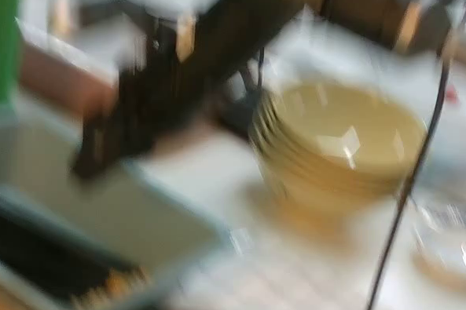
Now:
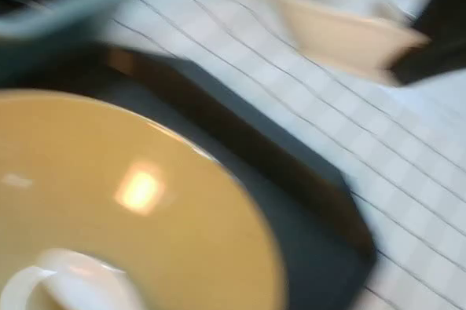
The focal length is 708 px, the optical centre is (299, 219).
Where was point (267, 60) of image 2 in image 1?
out of view
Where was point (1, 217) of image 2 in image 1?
out of view
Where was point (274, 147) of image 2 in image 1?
out of view
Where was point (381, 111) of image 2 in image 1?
out of view
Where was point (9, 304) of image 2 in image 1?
out of view
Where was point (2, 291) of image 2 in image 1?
out of view
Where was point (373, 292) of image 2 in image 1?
out of view
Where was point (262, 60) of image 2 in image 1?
out of view
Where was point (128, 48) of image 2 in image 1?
out of view
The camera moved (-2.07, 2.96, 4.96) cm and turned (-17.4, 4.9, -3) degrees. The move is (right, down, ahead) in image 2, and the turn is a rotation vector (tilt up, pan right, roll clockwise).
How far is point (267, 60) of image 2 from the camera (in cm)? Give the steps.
Match in image 1: out of view, so can't triangulate
Estimated depth ≈ 71.8 cm
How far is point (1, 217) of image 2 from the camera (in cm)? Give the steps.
Match in image 1: out of view, so can't triangulate
Estimated depth ≈ 43.7 cm
